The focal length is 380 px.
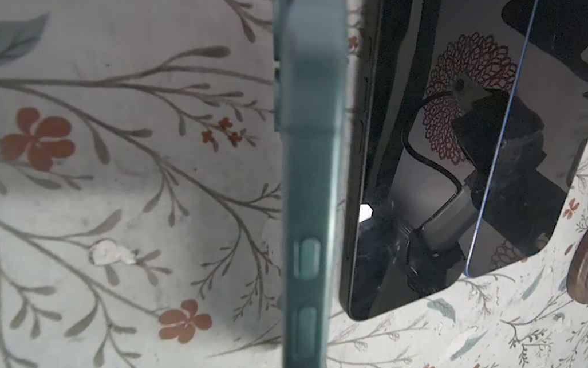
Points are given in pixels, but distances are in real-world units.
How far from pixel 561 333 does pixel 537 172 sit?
0.195 m

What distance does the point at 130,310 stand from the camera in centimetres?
13.1

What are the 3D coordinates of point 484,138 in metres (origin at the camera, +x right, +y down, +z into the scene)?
(0.082, -0.018, 0.164)

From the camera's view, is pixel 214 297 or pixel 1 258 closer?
pixel 1 258

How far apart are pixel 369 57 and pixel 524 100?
8.3 centimetres

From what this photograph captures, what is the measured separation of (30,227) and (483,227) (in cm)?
18.6

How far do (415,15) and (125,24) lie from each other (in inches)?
3.46

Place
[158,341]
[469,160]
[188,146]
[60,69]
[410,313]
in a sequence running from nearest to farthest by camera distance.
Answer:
[60,69] → [188,146] → [158,341] → [469,160] → [410,313]

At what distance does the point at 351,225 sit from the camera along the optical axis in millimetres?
154

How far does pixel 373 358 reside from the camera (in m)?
0.205

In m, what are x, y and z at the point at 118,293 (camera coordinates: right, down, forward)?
(-0.057, 0.033, 0.127)

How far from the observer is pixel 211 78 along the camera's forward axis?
112mm

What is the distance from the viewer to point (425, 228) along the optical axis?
0.559ft

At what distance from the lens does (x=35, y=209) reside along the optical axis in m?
0.106

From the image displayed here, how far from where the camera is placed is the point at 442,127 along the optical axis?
0.150 m

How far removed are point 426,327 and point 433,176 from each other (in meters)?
0.098

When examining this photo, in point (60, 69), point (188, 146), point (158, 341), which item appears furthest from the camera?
point (158, 341)

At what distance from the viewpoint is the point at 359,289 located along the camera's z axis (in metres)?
0.167

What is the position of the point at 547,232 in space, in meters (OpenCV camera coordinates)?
(0.147, 0.026, 0.219)

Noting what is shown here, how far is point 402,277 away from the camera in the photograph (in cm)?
17.7

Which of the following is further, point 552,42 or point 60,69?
point 552,42

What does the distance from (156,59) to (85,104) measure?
0.069 feet

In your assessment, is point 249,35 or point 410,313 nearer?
point 249,35
